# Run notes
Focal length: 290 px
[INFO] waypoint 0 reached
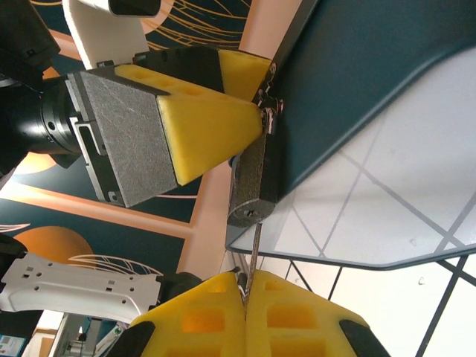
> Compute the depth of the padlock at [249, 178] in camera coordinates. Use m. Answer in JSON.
{"answer_m": 0.106}
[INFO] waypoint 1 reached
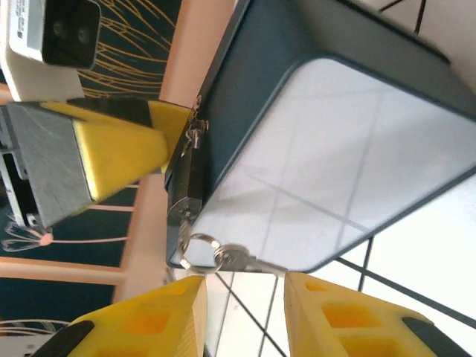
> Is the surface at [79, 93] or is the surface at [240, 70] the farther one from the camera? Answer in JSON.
{"answer": "surface at [79, 93]"}
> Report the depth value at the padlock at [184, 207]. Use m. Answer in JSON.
{"answer_m": 0.130}
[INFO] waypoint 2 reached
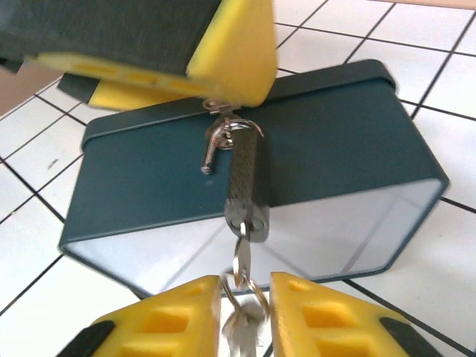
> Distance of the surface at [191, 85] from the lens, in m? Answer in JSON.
{"answer_m": 0.071}
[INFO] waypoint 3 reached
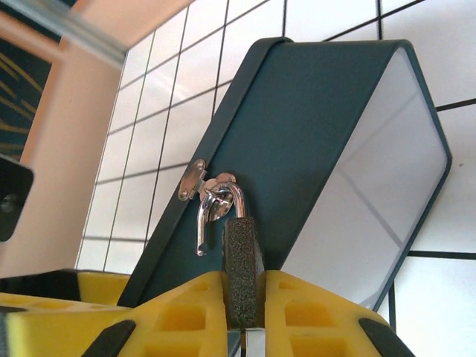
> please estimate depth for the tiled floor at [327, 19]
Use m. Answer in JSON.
{"answer_m": 0.292}
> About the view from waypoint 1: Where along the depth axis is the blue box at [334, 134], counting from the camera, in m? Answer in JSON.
{"answer_m": 0.115}
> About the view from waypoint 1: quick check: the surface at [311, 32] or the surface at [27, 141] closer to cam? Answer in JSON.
{"answer": "surface at [311, 32]"}
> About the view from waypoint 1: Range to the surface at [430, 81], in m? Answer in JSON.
{"answer_m": 0.120}
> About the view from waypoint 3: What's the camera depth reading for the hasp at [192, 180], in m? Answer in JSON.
{"answer_m": 0.139}
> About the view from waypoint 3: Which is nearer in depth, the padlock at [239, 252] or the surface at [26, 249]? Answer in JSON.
{"answer": "padlock at [239, 252]"}
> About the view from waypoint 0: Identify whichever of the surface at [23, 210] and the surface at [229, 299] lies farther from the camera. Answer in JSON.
{"answer": "surface at [23, 210]"}
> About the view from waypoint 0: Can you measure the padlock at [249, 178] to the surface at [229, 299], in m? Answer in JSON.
{"answer_m": 0.046}
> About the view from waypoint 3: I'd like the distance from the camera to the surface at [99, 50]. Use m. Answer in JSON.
{"answer_m": 0.638}
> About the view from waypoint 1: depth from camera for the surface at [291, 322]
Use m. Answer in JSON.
{"answer_m": 0.079}
